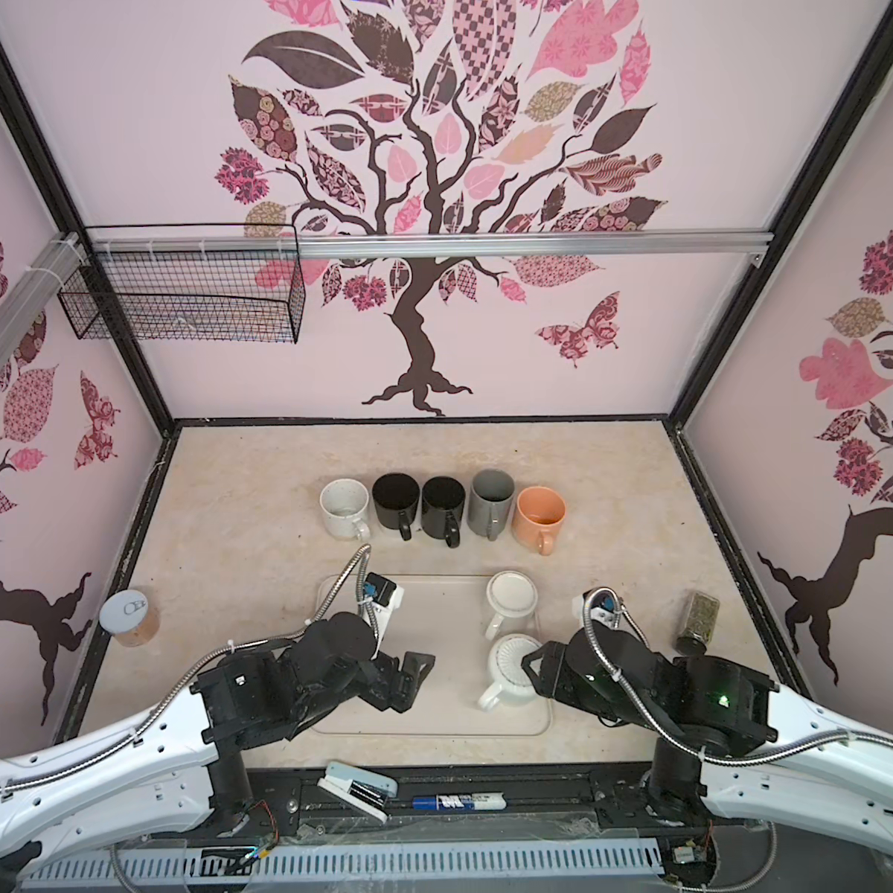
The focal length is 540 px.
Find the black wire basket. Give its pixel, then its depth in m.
(179, 283), 0.974 m
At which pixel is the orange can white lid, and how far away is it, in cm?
(128, 616), 87.8 cm
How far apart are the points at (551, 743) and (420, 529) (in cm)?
42.6
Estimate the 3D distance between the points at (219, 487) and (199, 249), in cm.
45.9
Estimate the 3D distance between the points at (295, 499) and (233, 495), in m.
0.128
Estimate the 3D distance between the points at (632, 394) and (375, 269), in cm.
67.0
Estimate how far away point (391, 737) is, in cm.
81.1
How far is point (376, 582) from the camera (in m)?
0.634
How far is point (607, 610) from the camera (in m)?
0.672
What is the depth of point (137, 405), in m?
1.164
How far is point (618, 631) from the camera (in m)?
0.542
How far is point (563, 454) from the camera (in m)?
1.184
